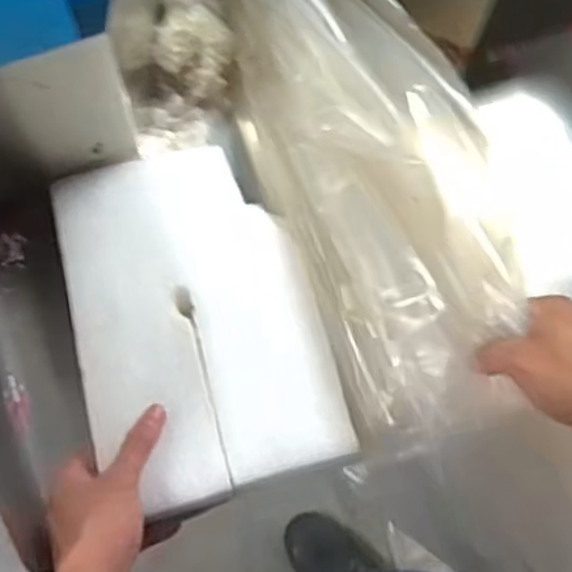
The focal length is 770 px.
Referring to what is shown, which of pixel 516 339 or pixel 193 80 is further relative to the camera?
pixel 193 80

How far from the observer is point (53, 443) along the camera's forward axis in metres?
0.776

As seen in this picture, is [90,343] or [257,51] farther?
[257,51]

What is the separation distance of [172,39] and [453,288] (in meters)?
0.390

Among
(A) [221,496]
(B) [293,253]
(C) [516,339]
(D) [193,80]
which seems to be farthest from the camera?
(D) [193,80]

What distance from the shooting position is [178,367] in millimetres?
666

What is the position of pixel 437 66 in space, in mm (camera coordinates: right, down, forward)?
(148, -215, 725)

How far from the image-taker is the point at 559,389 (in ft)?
1.791

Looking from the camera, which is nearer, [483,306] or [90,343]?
[483,306]

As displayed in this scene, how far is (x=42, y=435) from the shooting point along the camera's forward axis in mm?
772

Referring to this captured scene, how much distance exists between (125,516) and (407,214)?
1.028 feet

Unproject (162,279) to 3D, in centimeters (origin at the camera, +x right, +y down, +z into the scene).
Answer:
(-10.9, -0.9, 69.8)

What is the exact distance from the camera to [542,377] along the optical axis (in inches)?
21.77

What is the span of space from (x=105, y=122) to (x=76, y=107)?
2.8 cm

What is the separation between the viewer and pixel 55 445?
0.776m

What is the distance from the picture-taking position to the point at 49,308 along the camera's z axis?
2.561 feet

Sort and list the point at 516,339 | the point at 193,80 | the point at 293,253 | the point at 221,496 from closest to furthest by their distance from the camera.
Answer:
the point at 516,339 → the point at 221,496 → the point at 293,253 → the point at 193,80

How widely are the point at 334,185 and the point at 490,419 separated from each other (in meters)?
0.228

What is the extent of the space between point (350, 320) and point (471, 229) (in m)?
0.126

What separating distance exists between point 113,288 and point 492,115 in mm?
630

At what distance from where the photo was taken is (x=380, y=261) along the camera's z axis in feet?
2.114

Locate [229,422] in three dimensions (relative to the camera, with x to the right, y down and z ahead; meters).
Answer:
(-0.044, 0.104, 0.646)

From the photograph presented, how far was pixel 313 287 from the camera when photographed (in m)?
0.685
